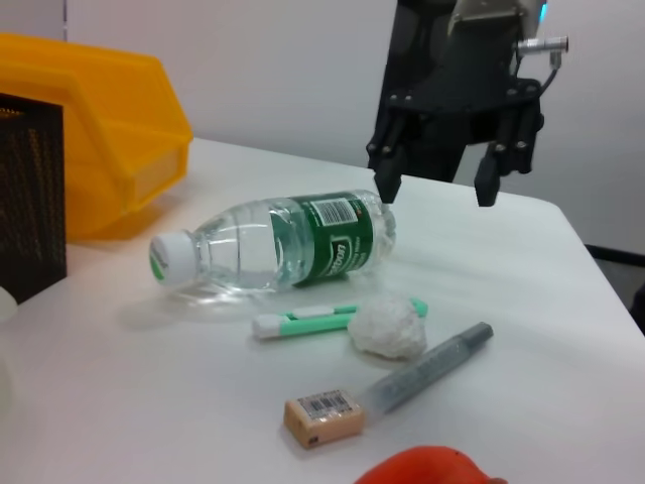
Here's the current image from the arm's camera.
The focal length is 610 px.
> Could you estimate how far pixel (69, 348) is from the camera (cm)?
About 32.6 centimeters.
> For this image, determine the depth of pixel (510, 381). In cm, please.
About 35.5 centimeters.
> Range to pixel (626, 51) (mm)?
About 2299 millimeters.
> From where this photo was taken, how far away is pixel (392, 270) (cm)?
About 47.9 centimeters.
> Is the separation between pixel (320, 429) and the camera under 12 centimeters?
Nope.
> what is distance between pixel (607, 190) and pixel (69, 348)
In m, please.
About 2.569 meters.
